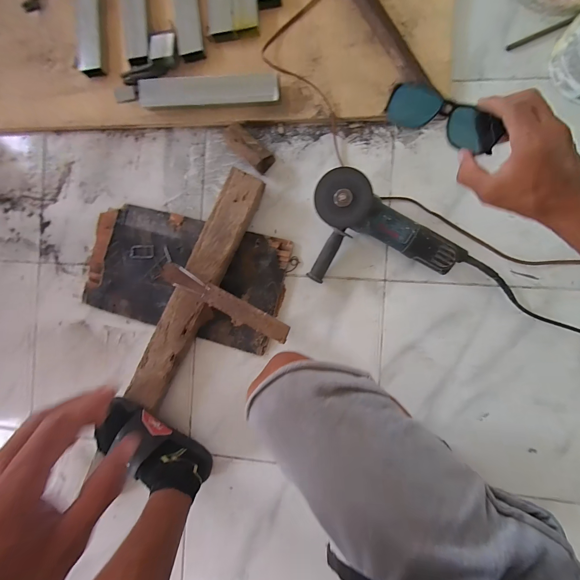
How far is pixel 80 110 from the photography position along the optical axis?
67.7cm

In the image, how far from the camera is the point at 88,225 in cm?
68.8

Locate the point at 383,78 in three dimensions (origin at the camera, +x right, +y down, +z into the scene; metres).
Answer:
(0.183, -0.414, 0.583)

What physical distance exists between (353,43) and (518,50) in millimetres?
314

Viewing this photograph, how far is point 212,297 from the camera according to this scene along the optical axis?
0.569 metres

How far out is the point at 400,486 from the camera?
306 millimetres

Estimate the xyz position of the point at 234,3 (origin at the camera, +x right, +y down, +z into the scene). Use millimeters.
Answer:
(-111, -572, 595)

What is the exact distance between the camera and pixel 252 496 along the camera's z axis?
643 mm

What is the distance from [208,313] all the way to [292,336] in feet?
0.609

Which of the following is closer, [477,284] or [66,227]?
[477,284]

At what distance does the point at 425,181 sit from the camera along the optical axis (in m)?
0.605

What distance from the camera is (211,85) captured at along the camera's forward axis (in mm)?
602

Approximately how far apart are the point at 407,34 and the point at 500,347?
638mm

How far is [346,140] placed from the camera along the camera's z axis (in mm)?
619

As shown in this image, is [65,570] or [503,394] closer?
[65,570]

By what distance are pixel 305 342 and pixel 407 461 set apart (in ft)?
1.058

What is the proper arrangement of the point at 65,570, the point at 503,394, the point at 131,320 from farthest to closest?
the point at 131,320, the point at 503,394, the point at 65,570

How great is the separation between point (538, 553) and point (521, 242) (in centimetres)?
47.0

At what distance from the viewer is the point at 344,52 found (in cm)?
59.7

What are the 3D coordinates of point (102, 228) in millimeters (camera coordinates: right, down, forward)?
(-419, -137, 665)

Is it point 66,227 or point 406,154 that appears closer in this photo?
point 406,154

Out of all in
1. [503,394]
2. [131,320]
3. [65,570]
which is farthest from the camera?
[131,320]

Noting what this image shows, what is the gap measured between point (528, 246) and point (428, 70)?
383 millimetres
